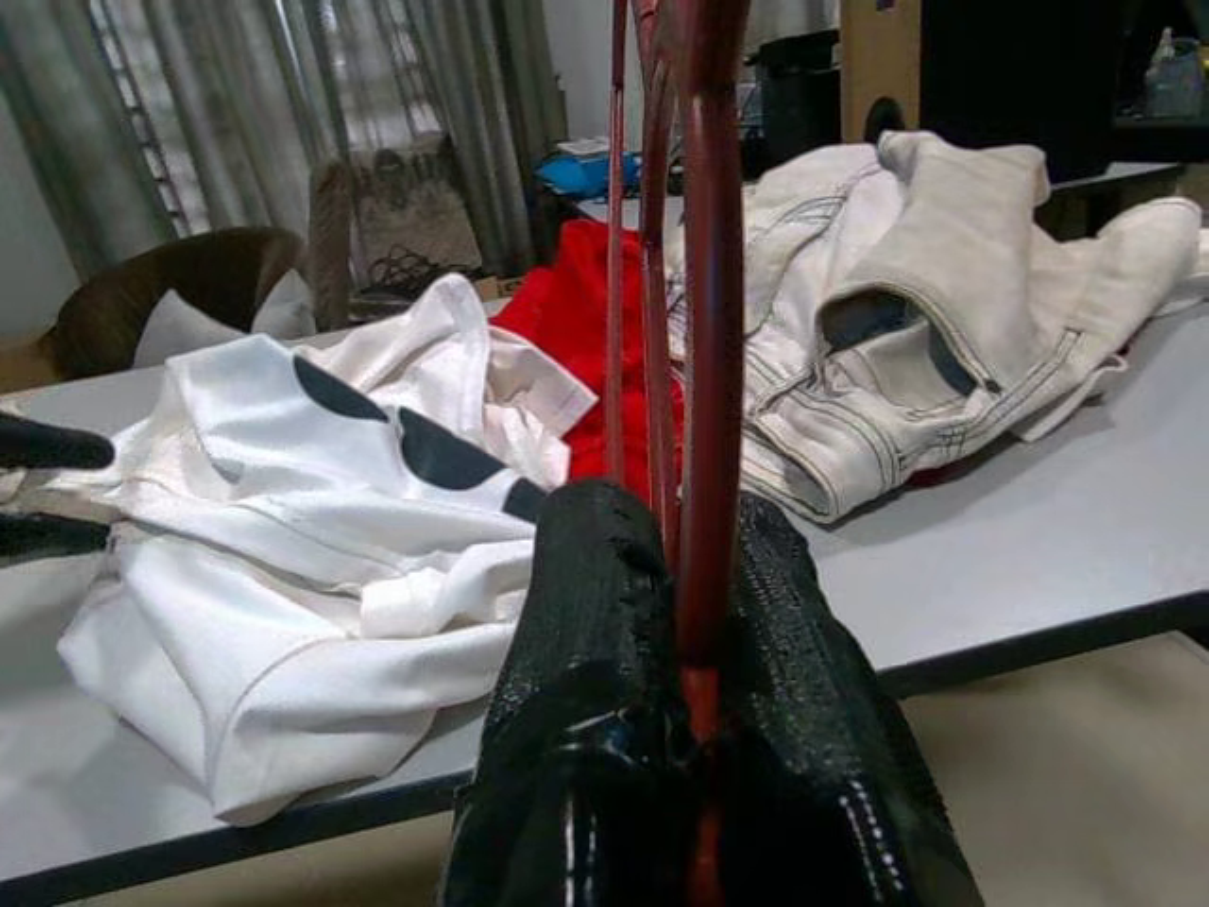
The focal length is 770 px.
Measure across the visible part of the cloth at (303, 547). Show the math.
True span ≈ 25.4 cm
Opposite edges: (118, 711), (532, 346)
Span in pixels = √((532 - 118)² + (711 - 346)²) = 552 px
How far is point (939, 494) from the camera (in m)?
0.363
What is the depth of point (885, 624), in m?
0.292
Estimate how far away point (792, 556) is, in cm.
7.5
